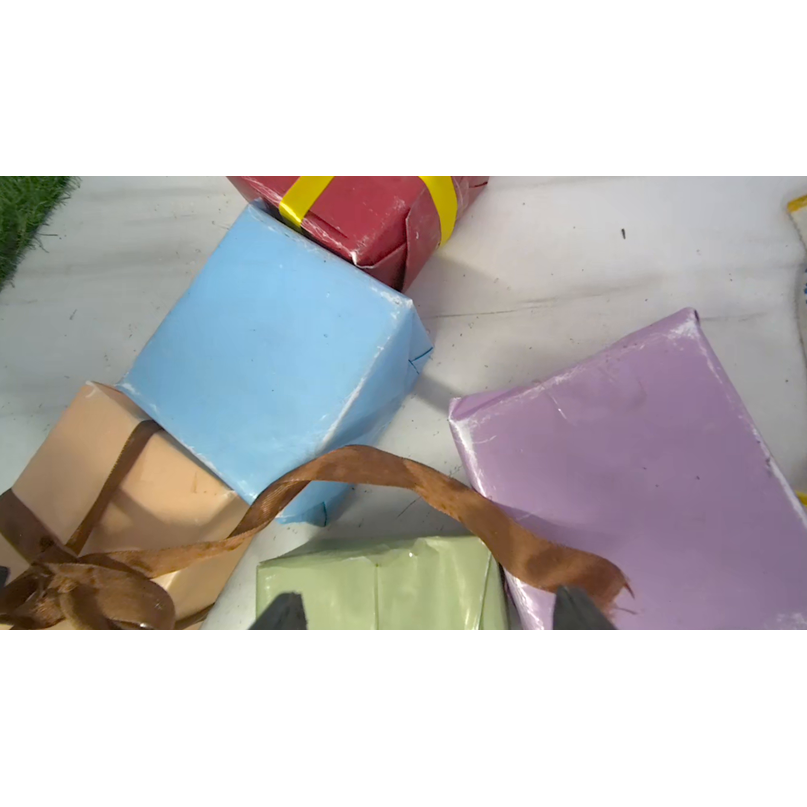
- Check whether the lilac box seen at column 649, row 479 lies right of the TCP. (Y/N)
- Y
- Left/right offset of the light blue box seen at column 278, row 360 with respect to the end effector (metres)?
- Left 0.082 metres
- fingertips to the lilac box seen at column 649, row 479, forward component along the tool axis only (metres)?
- Around 0.086 metres
